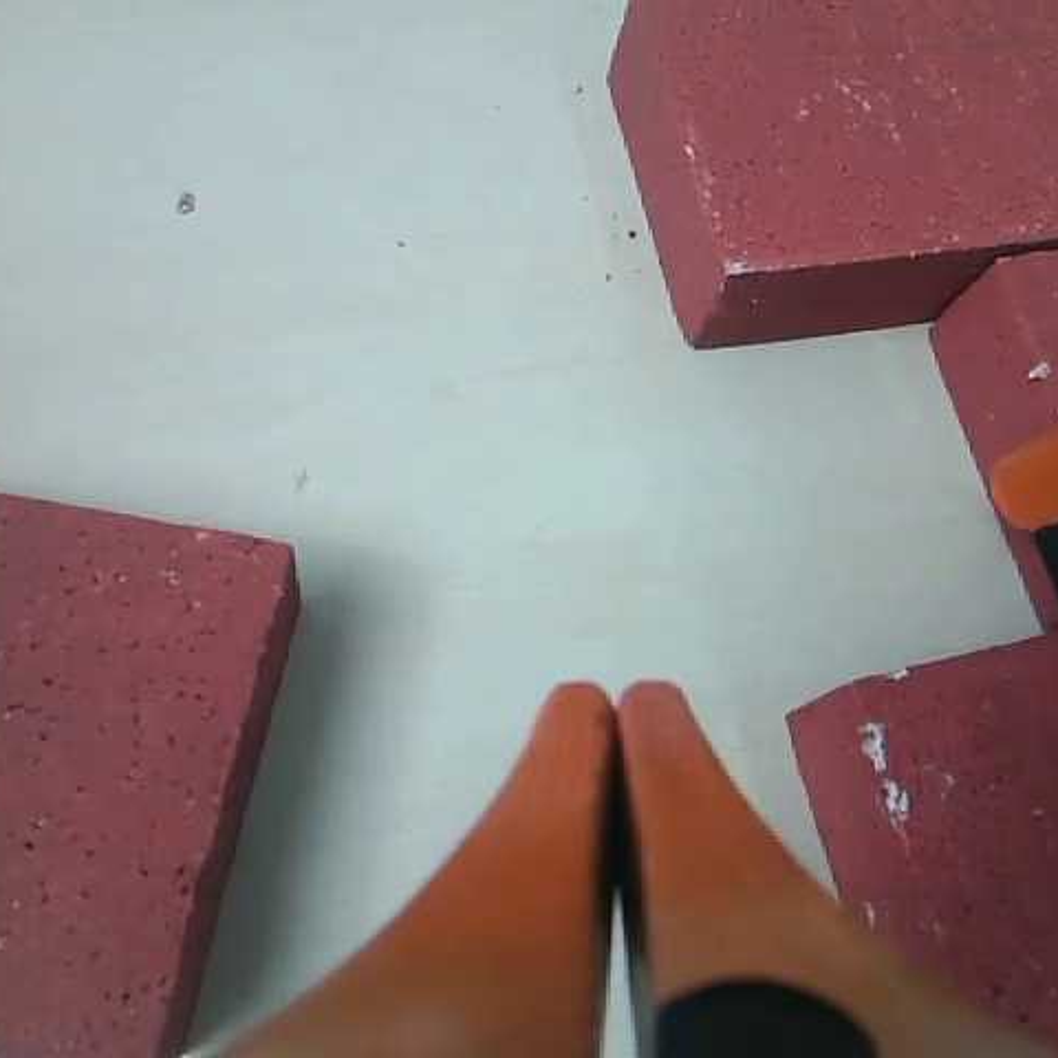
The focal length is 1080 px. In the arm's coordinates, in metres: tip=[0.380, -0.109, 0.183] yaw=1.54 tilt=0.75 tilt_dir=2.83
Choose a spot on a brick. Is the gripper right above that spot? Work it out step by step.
Brick: at (93, 655)
Where the gripper would land: (426, 838)
Offset right in the image: about -0.083 m
Offset up in the image: about 0.037 m
Image right, in the arm's axes = (cos(yaw), sin(yaw)) = (cos(1.54), sin(1.54)) = (0.031, 1.000)
Image up, in the arm's axes = (-sin(yaw), cos(yaw)) = (-1.000, 0.031)
Move = offset right * image right + offset up * image up = -0.083 * (0.031, 1.000) + 0.037 * (-1.000, 0.031) = (-0.040, -0.082) m
Goal = tip + move = (0.380, -0.109) + (-0.040, -0.082) = (0.340, -0.191) m
Length of the move = sqrt((-0.040)^2 + (-0.082)^2) = 0.091 m
Lined up (within 0.02 m)? 0.091 >= 0.02, so no
